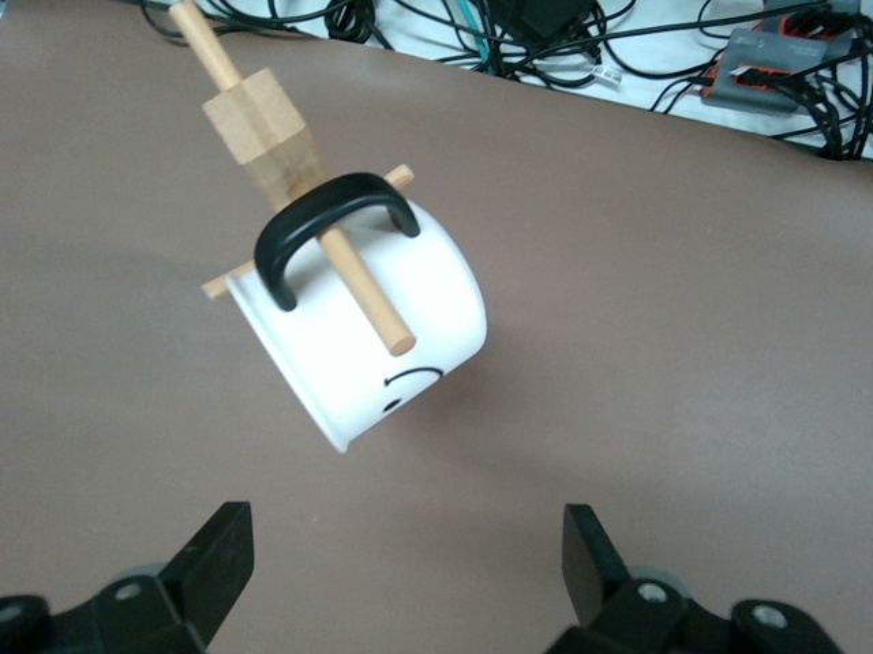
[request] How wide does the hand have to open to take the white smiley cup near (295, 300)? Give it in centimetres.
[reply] 8.7 cm
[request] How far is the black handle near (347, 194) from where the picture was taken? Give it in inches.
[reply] 7.2 in
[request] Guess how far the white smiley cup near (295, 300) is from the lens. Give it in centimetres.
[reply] 20.5 cm
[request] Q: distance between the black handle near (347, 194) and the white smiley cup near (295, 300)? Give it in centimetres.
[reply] 4.8 cm
